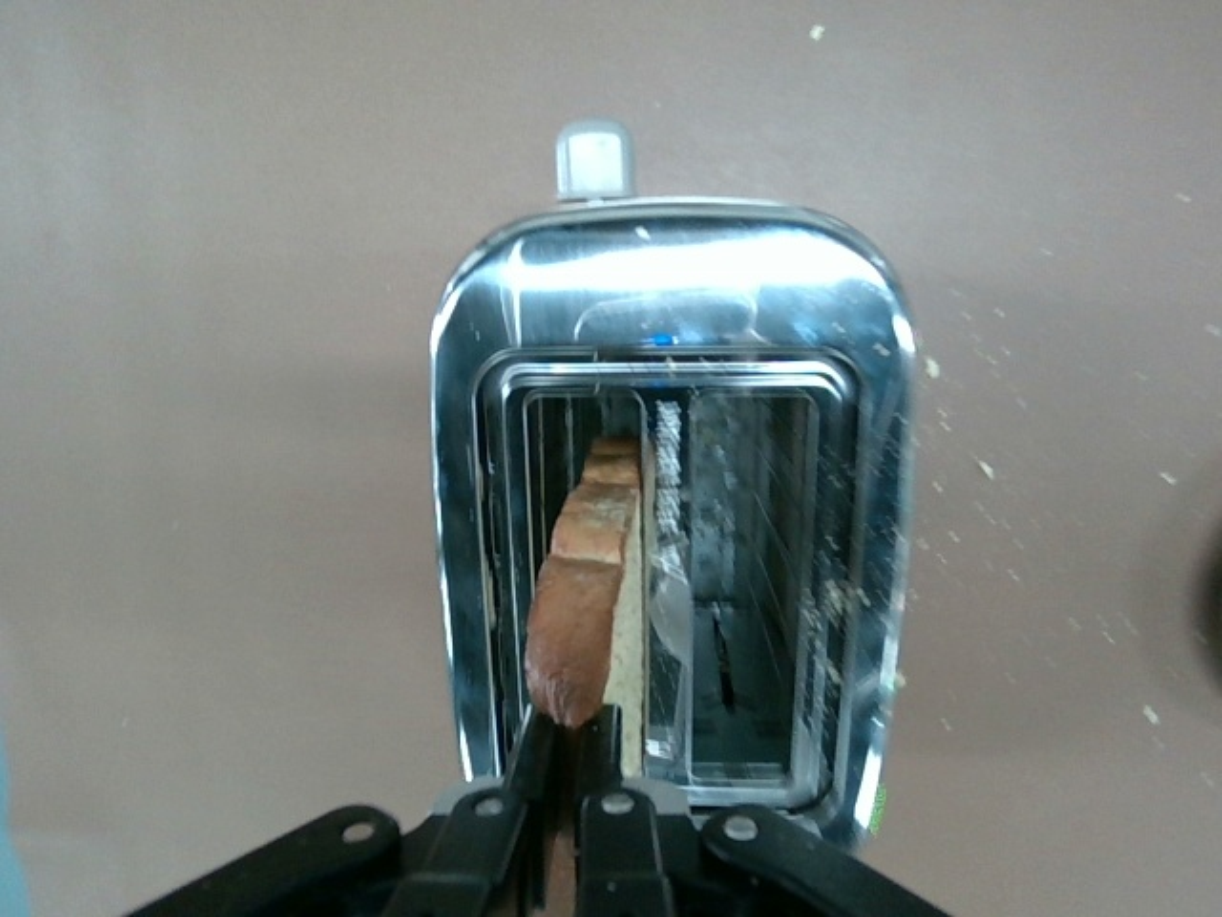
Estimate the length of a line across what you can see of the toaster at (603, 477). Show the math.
True size ≈ 14.8 cm
Edge pixels: (433, 467), (910, 495)
Apparent size = sqrt((910 - 433)^2 + (495 - 467)^2) = 478 px
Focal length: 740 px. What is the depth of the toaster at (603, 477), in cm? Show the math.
Distance = focal length * true size / apparent size = 740 * 14.8 / 478 = 22.9 cm
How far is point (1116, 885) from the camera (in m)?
0.461
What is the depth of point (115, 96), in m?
0.378
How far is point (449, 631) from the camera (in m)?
0.244
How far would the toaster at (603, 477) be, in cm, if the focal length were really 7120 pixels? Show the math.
Distance = focal length * true size / apparent size = 7120 * 14.8 / 478 = 220.5 cm
